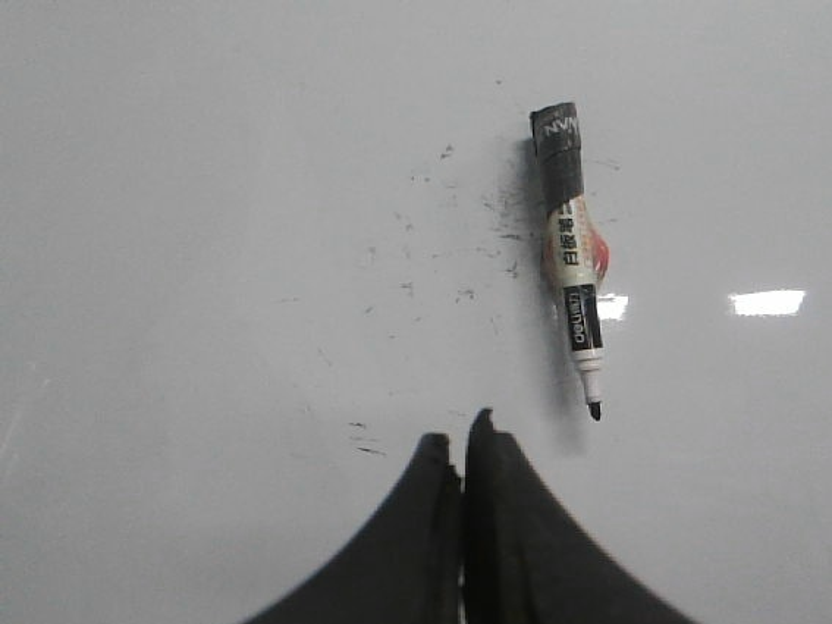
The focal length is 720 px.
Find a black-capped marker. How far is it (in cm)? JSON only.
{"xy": [573, 250], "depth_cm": 30.8}
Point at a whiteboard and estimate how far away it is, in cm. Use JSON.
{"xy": [192, 220], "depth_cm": 34.7}
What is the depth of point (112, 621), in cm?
34.5
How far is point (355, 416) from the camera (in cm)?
33.9
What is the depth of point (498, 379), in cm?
33.6
